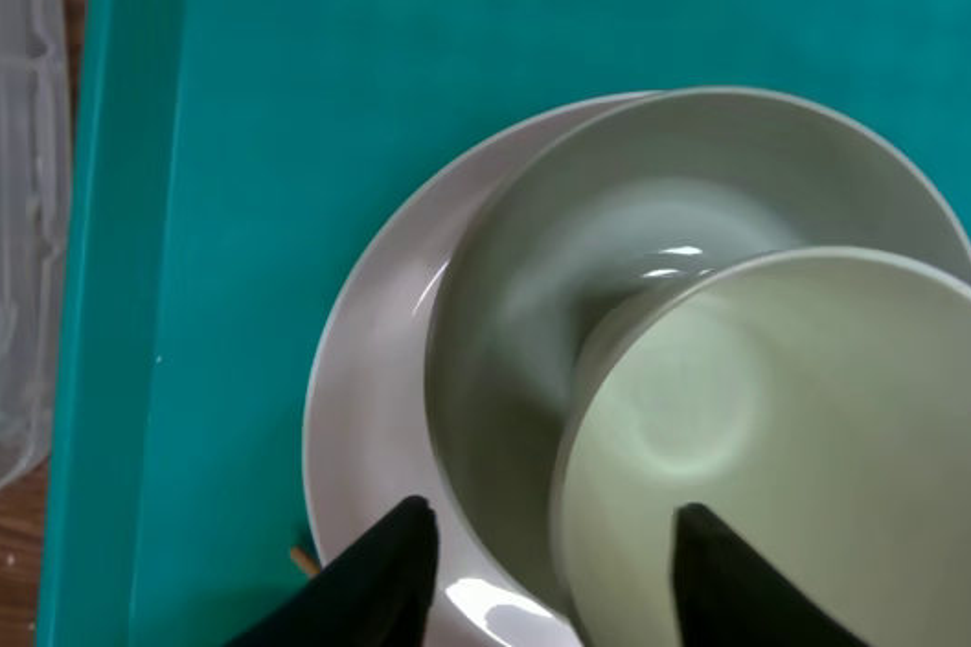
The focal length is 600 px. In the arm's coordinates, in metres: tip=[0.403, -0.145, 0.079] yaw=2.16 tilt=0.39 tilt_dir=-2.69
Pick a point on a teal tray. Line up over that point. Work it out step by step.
Teal tray: at (284, 102)
Where the gripper would land: (539, 429)
Offset right in the image ≈ -0.072 m
Offset up in the image ≈ 0.089 m
Image right, in the arm's axes = (cos(yaw), sin(yaw)) = (cos(2.16), sin(2.16)) = (-0.556, 0.831)
Image up, in the arm's axes = (-sin(yaw), cos(yaw)) = (-0.831, -0.556)
Move = offset right × image right + offset up × image up = -0.072 × (-0.556, 0.831) + 0.089 × (-0.831, -0.556) = (-0.034, -0.109) m
Target = tip + move = (0.403, -0.145) + (-0.034, -0.109) = (0.369, -0.254) m
Distance to move = √((-0.034)² + (-0.109)²) = 0.114 m
Lined up to begin with (within 0.02 m)? 0.114 ≥ 0.02, so no
